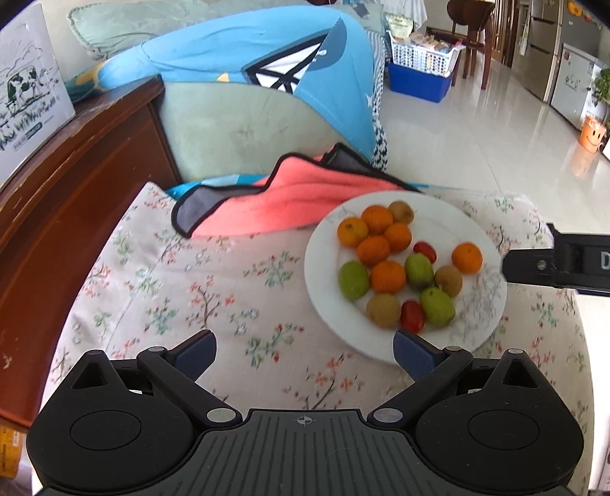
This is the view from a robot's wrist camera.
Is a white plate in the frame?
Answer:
yes
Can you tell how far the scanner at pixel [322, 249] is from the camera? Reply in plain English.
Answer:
No scanner in view, so I can't say.
